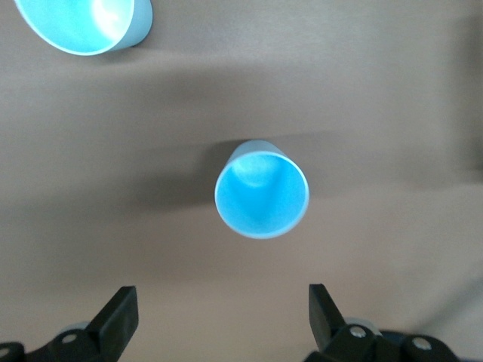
- In the wrist view, how should the gripper be shifted to sit in line with the sky-blue cup @ (x=262, y=188) in m?
- 0.033 m to the right and 0.034 m up
- How far forward must the end effector still travel before its fingertips come level with the sky-blue cup @ (x=262, y=188) in m?
- 0.169 m
